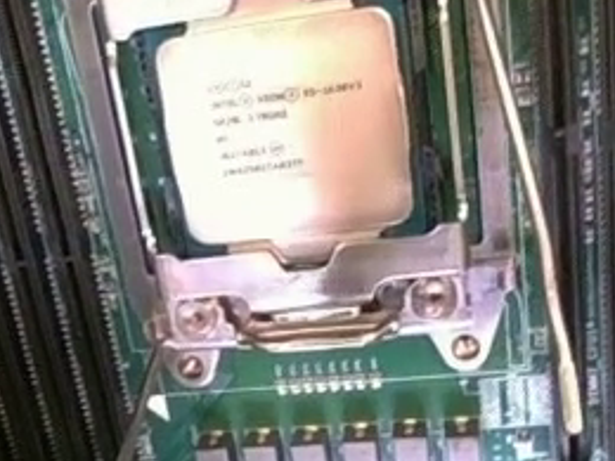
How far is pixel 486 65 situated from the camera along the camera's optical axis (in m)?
0.167

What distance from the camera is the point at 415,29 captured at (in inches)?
6.49

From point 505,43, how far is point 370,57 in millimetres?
23

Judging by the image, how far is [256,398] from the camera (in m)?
0.195

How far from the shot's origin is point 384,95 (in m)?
0.166

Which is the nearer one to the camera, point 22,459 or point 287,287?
point 287,287

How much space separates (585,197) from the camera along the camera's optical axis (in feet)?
0.562

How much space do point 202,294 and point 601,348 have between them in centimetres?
7.8

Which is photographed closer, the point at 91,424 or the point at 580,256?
the point at 580,256

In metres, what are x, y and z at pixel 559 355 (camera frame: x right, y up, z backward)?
(0.048, -0.024, -0.178)

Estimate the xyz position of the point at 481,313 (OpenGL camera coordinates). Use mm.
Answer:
(34, -16, -182)

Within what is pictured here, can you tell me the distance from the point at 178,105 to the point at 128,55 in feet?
0.050

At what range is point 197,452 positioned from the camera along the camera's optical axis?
0.193 meters

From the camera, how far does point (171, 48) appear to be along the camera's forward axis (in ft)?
0.552

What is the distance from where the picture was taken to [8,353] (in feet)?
0.643

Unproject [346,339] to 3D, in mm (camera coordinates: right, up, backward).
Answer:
(7, -21, -180)

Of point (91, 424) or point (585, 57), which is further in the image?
point (91, 424)

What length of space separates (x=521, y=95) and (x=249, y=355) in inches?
2.91

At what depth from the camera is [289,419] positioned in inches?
7.70

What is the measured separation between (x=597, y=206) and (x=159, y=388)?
0.315ft
